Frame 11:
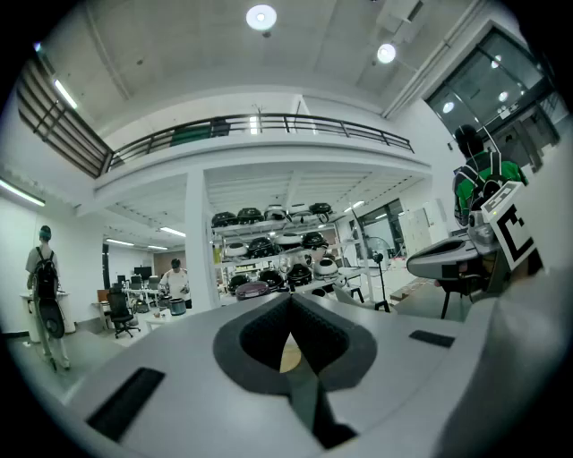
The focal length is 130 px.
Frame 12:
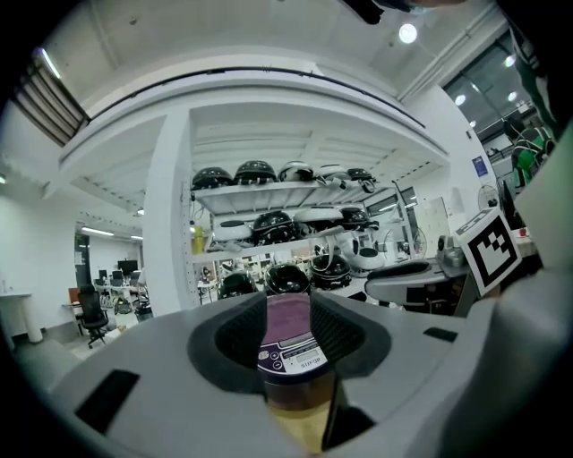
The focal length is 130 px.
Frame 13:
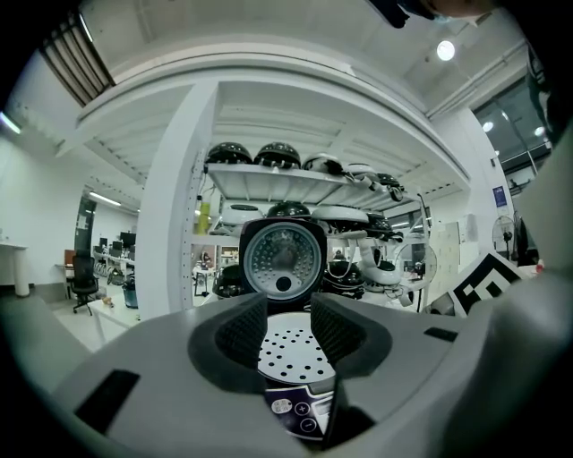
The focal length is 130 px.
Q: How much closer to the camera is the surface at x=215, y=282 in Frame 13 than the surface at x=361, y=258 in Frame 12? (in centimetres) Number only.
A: 29
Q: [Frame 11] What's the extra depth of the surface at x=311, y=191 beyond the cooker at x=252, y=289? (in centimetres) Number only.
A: 244
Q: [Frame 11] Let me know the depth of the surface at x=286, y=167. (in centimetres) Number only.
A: 186
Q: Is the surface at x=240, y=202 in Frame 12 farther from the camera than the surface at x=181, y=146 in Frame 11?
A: no
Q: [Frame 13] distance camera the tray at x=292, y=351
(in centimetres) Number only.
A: 24
